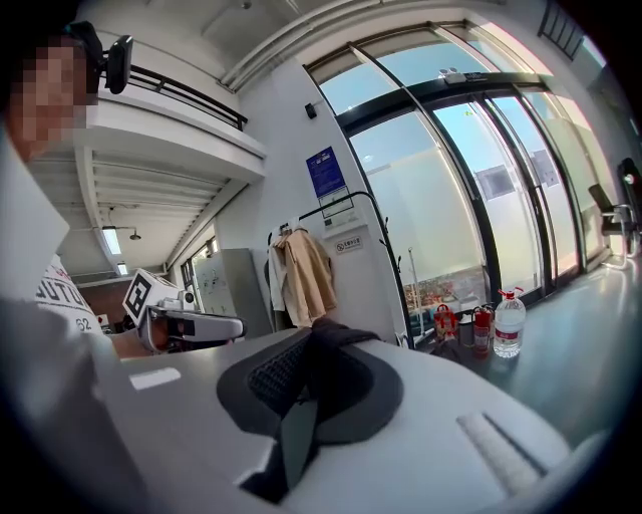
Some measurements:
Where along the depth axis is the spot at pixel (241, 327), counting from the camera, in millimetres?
About 169 millimetres
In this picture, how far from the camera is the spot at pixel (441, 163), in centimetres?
About 119.1 centimetres
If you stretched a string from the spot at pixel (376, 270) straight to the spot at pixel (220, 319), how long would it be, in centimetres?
About 127.6 centimetres
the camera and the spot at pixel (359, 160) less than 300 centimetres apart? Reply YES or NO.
YES
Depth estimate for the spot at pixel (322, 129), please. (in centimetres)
About 137.9 centimetres
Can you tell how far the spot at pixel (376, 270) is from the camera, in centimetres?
About 127.0 centimetres
